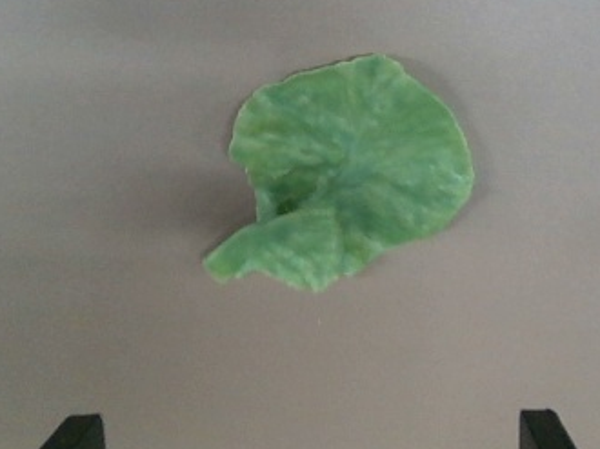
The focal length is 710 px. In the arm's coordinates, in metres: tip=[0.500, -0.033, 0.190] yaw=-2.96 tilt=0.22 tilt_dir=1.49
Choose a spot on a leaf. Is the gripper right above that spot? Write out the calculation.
Leaf: at (353, 157)
Where the gripper would land: (356, 160)
Gap right in the image ≈ -0.002 m
Gap up in the image ≈ 0.002 m
Image right, in the arm's axes = (cos(yaw), sin(yaw)) = (cos(-2.96), sin(-2.96)) = (-0.984, -0.181)
Image up, in the arm's axes = (-sin(yaw), cos(yaw)) = (0.181, -0.984)
Move = gap right × image right + gap up × image up = -0.002 × (-0.984, -0.181) + 0.002 × (0.181, -0.984) = (0.002, -0.002) m
Target = tip + move = (0.500, -0.033) + (0.002, -0.002) = (0.502, -0.035) m
Length of the move = √(0.002² + (-0.002)²) = 0.003 m
Lined up (within 0.02 m)? 0.003 < 0.02, so yes
